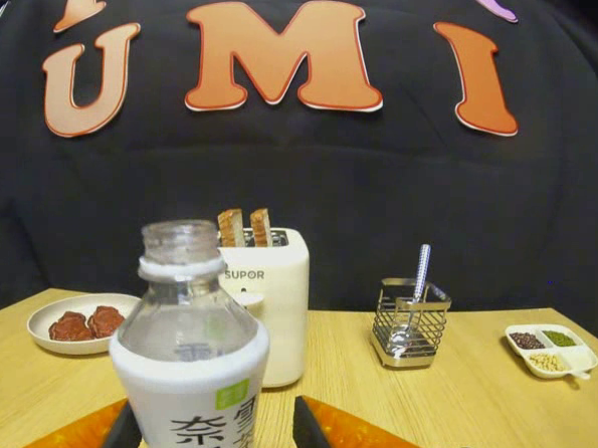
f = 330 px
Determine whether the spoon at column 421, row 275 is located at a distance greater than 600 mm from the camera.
nope

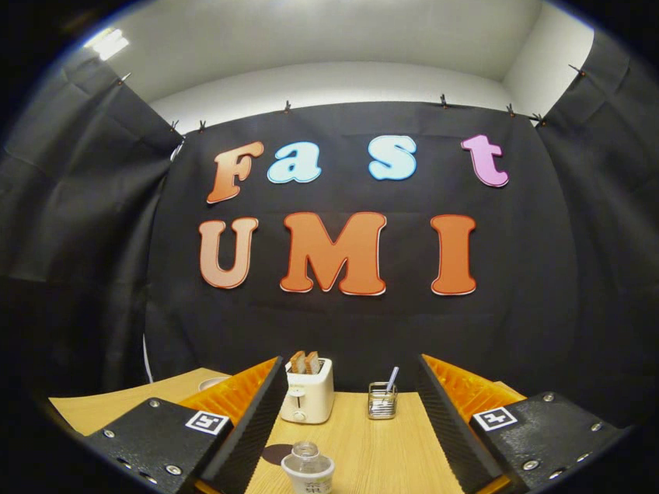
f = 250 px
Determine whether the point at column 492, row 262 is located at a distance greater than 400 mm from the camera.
yep

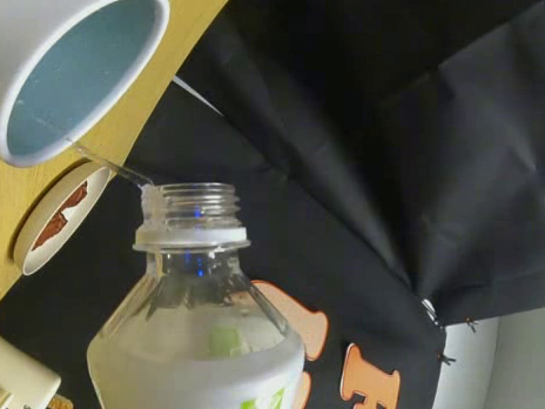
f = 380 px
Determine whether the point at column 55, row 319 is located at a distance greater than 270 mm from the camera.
yep

